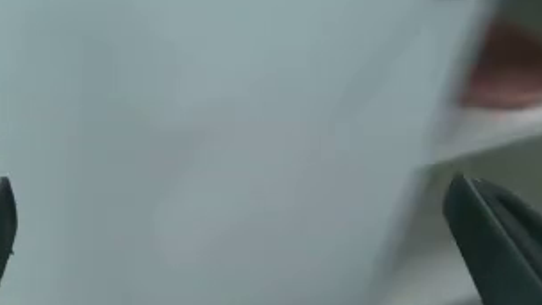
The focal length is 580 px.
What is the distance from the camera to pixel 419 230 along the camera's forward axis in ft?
2.95

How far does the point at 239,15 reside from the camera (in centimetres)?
34.3

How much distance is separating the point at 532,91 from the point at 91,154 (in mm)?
472

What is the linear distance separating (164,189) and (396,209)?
26.2 cm

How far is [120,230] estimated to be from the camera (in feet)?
1.32

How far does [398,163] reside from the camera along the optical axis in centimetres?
52.6

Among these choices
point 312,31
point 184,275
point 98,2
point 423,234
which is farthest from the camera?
point 423,234

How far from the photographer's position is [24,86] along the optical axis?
299mm

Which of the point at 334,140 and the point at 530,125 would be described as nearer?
the point at 334,140

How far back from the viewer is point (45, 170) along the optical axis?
0.34 meters

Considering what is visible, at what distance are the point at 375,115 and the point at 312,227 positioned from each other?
116 millimetres

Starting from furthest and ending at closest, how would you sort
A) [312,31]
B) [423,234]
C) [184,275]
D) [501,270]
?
[423,234] > [184,275] > [312,31] > [501,270]

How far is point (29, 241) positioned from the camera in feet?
1.20

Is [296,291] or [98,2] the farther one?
[296,291]

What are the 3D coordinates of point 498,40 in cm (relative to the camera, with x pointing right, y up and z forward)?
(23.5, 11.5, 67.6)

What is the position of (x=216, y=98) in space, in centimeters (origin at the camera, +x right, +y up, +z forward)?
(-3.5, 3.2, 37.2)

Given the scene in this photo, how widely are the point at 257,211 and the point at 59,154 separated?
0.587ft

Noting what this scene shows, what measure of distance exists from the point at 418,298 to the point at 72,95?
2.023 ft

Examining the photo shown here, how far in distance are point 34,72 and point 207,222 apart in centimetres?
18.9

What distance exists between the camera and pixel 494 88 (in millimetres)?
635

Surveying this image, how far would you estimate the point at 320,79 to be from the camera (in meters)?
0.41

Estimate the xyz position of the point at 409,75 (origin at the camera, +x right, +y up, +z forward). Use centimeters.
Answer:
(9.8, 5.4, 45.7)

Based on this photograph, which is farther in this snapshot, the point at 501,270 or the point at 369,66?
the point at 369,66
